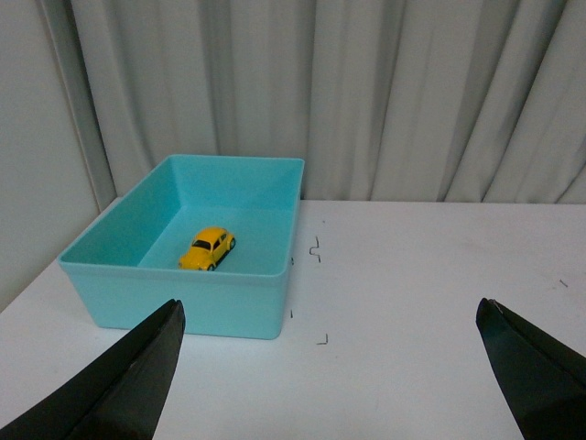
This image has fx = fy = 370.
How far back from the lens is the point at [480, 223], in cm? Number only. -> 65.5
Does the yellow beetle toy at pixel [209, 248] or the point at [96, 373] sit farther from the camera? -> yellow beetle toy at pixel [209, 248]
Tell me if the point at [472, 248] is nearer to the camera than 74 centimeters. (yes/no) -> yes
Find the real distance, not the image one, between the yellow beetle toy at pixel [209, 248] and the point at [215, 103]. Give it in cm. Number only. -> 25.1
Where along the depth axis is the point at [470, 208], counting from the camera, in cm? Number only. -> 68.8
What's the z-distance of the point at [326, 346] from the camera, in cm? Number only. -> 41.0
